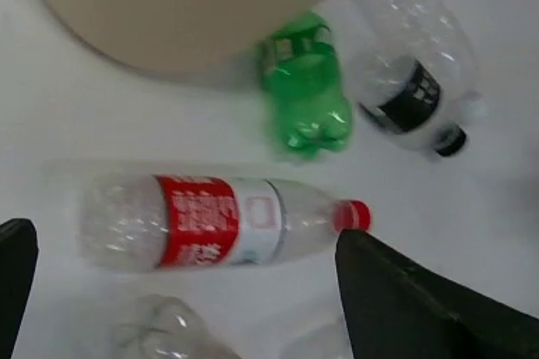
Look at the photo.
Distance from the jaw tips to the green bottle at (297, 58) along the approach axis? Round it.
Roughly 26 centimetres.
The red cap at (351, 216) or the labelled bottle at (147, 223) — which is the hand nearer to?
The labelled bottle.
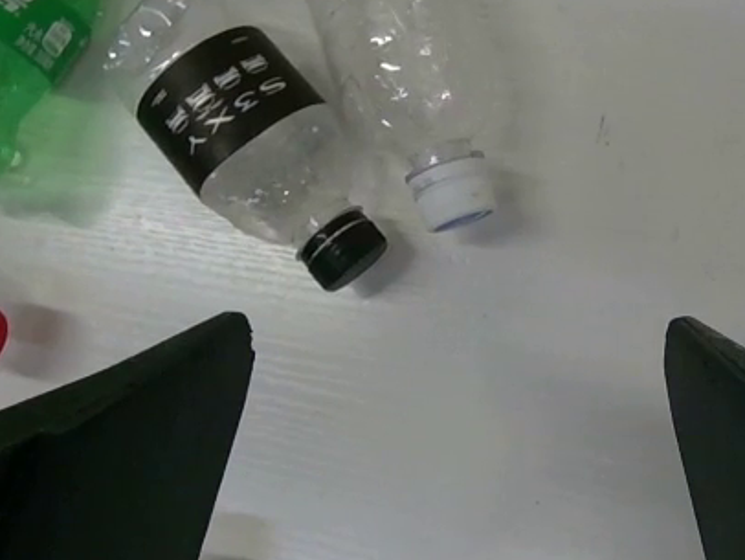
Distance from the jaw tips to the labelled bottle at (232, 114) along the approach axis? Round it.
Roughly 12 centimetres.
